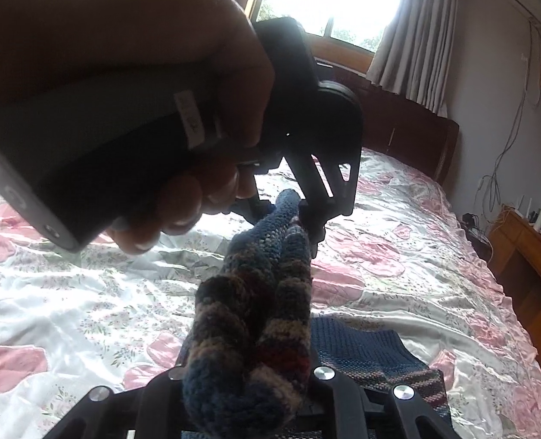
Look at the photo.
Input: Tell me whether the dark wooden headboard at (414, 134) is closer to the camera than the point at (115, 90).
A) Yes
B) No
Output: B) No
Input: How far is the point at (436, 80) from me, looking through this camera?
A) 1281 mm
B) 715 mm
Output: A) 1281 mm
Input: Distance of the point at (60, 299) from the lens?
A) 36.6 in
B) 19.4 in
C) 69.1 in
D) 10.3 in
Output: D) 10.3 in
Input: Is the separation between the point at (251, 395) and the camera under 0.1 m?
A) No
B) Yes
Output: B) Yes
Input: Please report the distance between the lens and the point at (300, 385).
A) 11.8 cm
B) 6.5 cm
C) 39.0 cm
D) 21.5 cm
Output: B) 6.5 cm
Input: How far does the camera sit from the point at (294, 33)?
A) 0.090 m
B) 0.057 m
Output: A) 0.090 m
